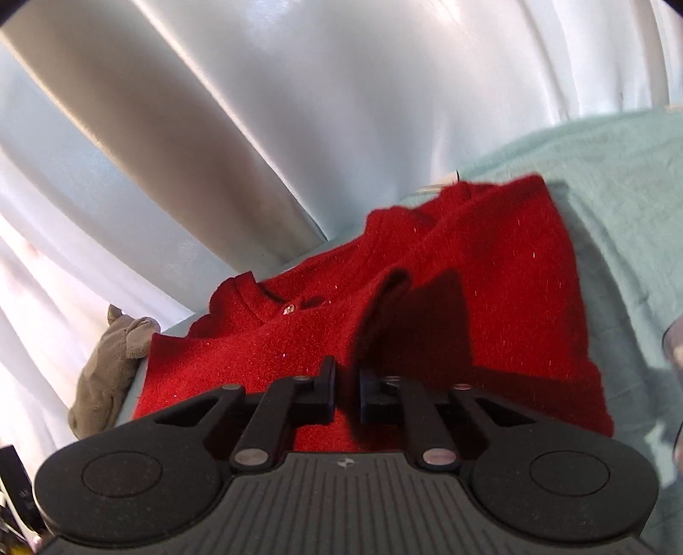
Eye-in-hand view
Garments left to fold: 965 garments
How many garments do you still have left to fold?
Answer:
965 garments
Find which of the point at [201, 228] and the point at [468, 398] lies farther from the camera.
Answer:
point at [201, 228]
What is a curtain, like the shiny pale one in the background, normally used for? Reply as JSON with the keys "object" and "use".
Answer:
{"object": "curtain", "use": "covering a window or screening off a space"}
Let me know the depth of the curtain near [341, 106]. I need it in cm. Roughly is fine. Digits only.
Answer:
27
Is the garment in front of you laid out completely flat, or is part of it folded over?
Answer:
Part of it is folded over.
Depth to the point at [449, 166], please. I need it in cm. Roughly is fine. Digits only.
Answer:
32
Depth check: is the point at [610, 206] in front of the point at [295, 81] from the camera's point of view?
Answer:
Yes
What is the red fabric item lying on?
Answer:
A pale blue-green cloth
